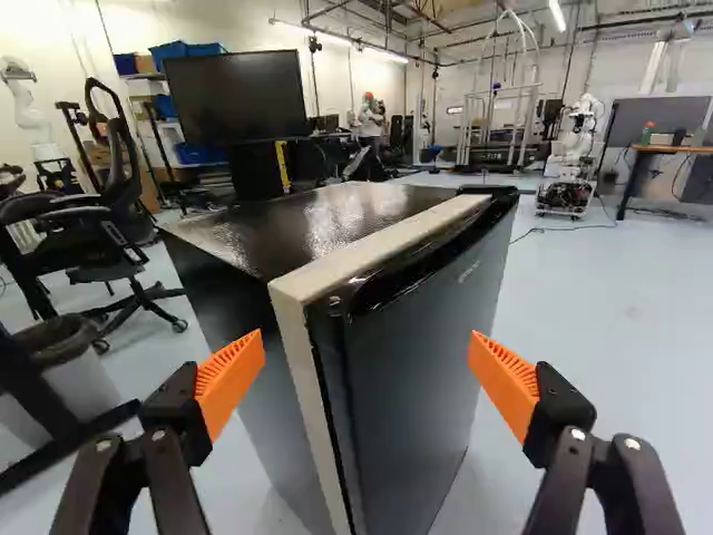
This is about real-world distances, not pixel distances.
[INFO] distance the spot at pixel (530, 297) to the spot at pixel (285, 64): 357 cm
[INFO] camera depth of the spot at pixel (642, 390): 100 cm
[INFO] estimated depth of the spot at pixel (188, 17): 384 cm
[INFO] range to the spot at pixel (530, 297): 161 cm
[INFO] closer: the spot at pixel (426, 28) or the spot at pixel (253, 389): the spot at pixel (253, 389)
